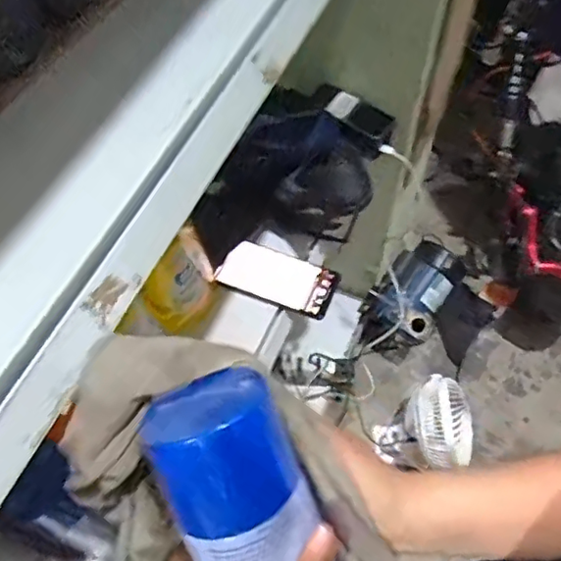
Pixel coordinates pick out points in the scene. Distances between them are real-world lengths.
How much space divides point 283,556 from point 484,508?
11.4cm

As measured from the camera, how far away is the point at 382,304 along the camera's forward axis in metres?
1.237

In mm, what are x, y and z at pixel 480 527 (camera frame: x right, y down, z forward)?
(106, 131, 307)

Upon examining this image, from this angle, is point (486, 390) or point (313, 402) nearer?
point (313, 402)

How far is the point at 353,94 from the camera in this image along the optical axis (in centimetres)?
84.8

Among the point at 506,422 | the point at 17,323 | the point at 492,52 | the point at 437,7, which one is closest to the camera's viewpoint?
the point at 17,323

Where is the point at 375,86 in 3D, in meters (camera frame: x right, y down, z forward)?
(0.136, -0.278, 0.825)

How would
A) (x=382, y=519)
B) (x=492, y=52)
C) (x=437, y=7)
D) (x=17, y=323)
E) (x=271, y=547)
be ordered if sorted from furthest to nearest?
(x=492, y=52) → (x=437, y=7) → (x=17, y=323) → (x=382, y=519) → (x=271, y=547)

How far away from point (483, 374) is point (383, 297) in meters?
0.308

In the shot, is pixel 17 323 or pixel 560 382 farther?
pixel 560 382

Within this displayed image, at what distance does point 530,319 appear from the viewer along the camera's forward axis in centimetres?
137.5

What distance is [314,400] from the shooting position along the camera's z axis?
1.183m

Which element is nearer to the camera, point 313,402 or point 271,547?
point 271,547

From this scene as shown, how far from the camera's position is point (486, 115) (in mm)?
1295

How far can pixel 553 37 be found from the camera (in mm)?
947

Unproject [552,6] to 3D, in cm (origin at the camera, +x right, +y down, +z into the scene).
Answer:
(42.7, -43.0, 90.4)

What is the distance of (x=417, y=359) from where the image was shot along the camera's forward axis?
133.9 cm

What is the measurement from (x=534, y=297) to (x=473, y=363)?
242mm

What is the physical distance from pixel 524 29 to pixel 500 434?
818 millimetres

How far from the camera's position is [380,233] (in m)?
1.181

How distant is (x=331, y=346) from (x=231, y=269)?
57.6cm

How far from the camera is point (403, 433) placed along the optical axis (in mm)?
1153

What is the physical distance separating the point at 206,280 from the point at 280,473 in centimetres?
46.8
